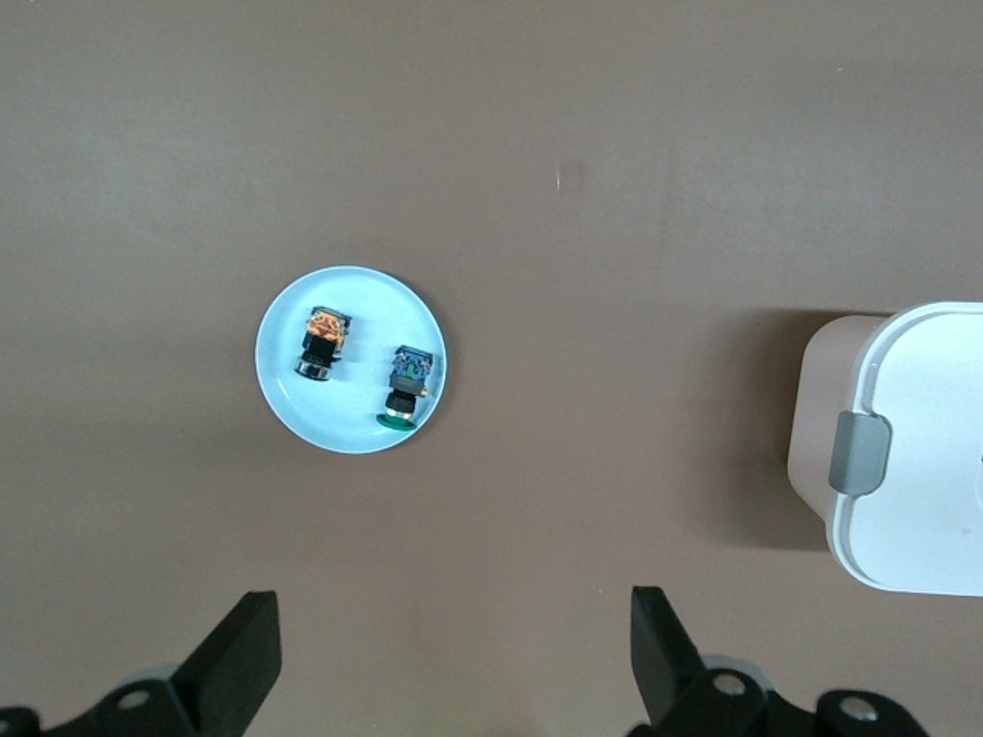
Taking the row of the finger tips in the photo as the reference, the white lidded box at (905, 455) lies above it.
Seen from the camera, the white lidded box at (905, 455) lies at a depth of 46 centimeters.
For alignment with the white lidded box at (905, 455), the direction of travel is right.
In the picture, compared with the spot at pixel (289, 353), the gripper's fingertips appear lower.
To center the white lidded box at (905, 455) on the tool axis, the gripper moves 33 centimeters to the right and 3 centimeters down.
